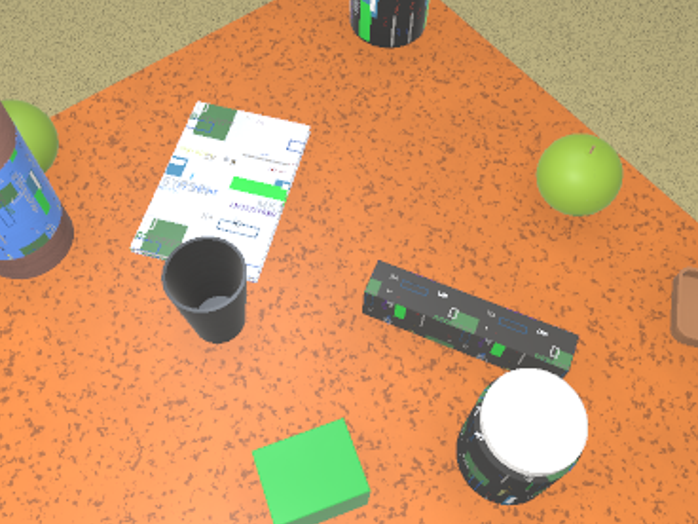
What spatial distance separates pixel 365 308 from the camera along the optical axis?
2.248 feet

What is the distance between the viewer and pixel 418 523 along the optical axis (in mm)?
615

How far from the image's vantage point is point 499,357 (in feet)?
2.161

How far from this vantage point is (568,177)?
69.6 centimetres

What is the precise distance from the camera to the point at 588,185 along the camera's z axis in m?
0.692

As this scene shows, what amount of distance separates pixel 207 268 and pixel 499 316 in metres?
0.259

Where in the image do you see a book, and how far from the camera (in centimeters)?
[224, 185], 74.9 centimeters

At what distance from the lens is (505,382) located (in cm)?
54.9

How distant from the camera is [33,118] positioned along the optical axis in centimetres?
71.0

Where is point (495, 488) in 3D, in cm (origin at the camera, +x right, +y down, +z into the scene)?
(11.3, 17.4, 58.0)

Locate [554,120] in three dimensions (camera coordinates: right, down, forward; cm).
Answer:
(22.5, -15.4, 80.7)

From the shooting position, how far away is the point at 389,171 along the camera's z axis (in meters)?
0.772

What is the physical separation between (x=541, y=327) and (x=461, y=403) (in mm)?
97
